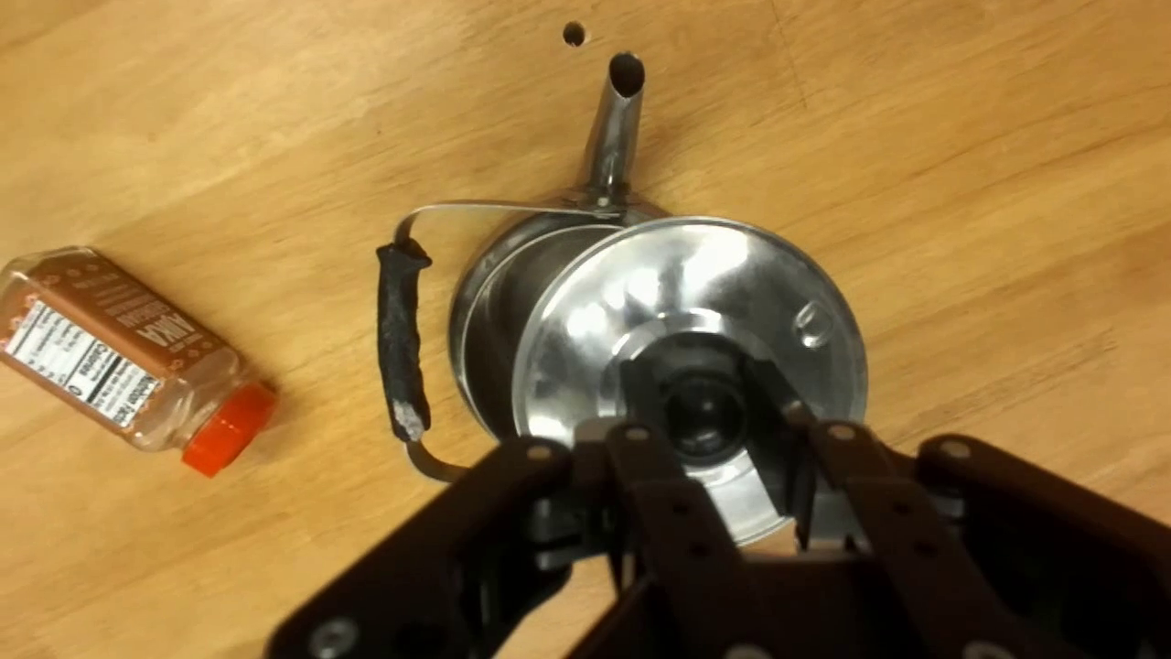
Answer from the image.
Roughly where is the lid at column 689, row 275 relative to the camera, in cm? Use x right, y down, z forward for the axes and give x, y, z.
2.6, -1.4, 16.8
